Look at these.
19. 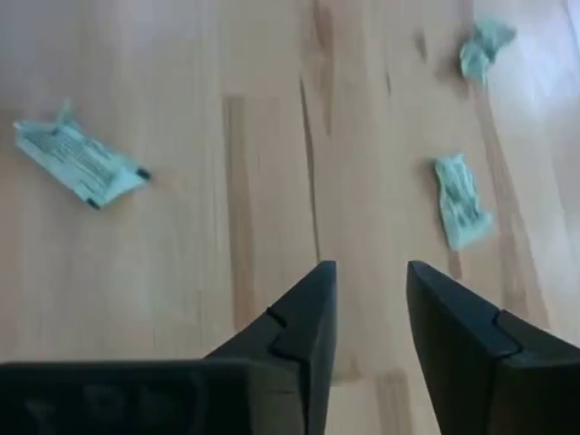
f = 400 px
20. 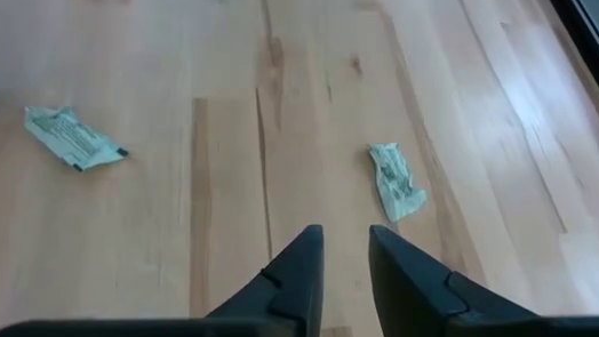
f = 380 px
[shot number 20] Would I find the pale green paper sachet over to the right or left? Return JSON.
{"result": "right"}
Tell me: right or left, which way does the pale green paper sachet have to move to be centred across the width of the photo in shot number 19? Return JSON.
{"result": "right"}
